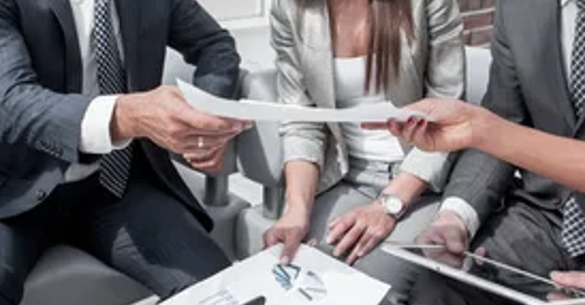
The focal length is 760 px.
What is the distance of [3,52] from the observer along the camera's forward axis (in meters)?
1.81

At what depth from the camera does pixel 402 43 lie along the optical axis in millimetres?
2104

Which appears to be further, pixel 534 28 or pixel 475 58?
pixel 475 58

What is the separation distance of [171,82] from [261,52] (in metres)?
1.85

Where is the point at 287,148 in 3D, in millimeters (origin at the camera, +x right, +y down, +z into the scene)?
(-15, -13, 2064)

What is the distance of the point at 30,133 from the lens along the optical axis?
171 cm

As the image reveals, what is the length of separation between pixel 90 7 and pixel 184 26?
12.4 inches

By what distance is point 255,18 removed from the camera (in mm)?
4311

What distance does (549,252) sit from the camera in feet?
5.58

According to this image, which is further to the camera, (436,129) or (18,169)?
(18,169)

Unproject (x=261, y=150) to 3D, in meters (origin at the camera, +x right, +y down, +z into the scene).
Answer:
(-0.09, -0.01, 2.10)

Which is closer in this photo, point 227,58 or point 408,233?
point 408,233

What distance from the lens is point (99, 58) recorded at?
77.9 inches

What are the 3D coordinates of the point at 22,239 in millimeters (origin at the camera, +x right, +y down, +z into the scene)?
(-643, 206, 1831)

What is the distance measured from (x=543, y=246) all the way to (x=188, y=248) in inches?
32.6

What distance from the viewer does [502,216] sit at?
1810 millimetres

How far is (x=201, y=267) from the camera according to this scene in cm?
186

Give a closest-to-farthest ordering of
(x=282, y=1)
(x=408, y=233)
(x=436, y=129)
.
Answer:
(x=436, y=129) < (x=408, y=233) < (x=282, y=1)

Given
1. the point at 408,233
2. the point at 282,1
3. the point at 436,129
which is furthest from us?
the point at 282,1

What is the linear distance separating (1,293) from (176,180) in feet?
1.90

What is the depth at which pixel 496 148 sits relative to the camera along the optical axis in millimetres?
1538

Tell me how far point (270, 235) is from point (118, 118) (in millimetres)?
432

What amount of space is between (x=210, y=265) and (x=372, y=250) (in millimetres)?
394
